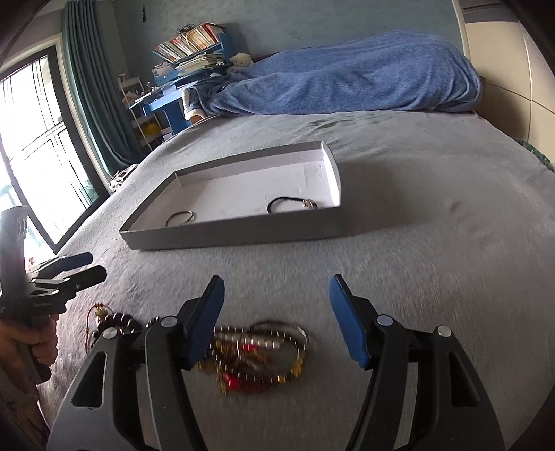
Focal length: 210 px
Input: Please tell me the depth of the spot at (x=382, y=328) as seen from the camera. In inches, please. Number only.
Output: 2.7
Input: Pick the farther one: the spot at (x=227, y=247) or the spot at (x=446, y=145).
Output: spot at (x=446, y=145)
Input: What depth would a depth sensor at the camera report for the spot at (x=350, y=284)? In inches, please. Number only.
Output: 6.3
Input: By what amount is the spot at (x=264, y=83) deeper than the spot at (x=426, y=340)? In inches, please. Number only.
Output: 29.4
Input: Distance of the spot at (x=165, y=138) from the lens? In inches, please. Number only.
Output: 69.3
